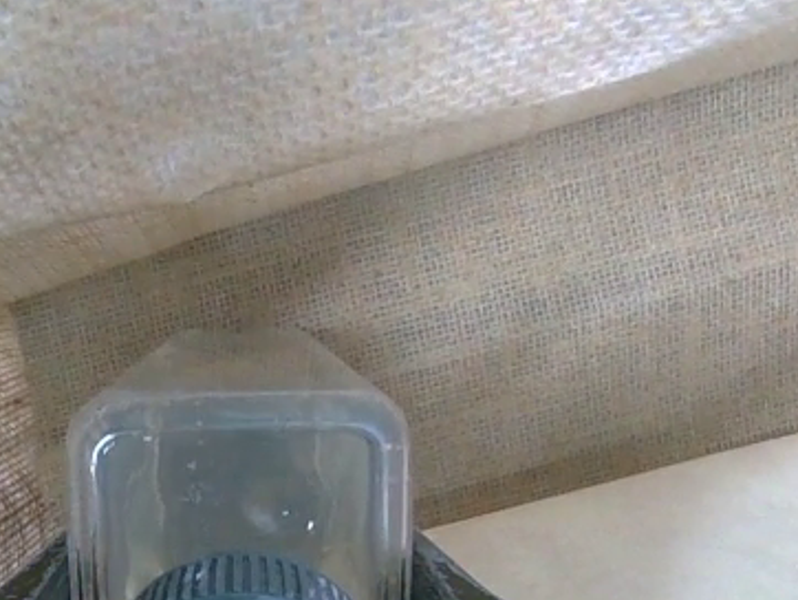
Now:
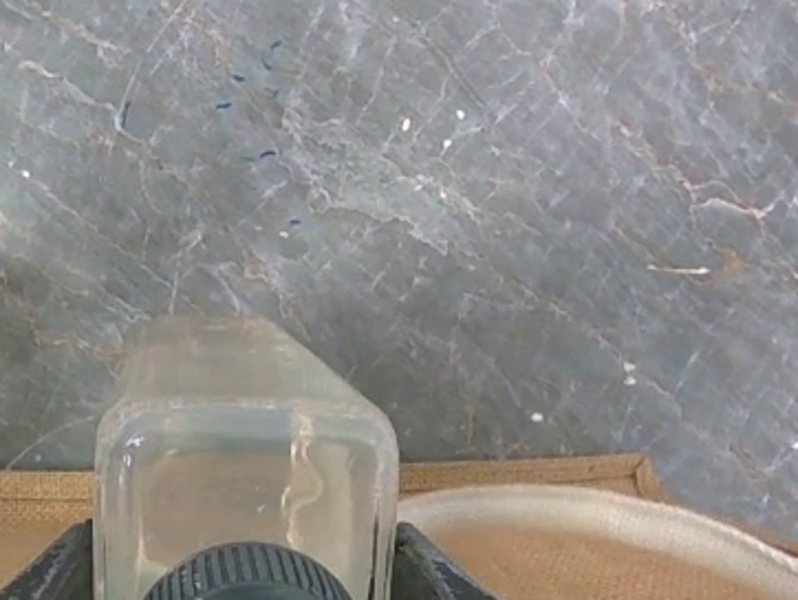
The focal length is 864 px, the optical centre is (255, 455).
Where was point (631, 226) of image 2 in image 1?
out of view
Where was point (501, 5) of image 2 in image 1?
out of view
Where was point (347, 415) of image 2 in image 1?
moved
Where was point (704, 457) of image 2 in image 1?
out of view
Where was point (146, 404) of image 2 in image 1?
moved
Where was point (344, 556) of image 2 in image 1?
moved
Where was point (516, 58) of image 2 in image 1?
out of view
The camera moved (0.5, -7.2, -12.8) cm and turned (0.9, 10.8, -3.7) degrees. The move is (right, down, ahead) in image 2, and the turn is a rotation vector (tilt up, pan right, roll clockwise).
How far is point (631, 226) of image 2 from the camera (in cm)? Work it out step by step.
Match in image 1: out of view, so can't triangulate
Depth by eye ≈ 41.5 cm
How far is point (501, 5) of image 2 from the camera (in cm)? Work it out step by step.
Match in image 1: out of view, so can't triangulate
Depth by eye ≈ 38.8 cm
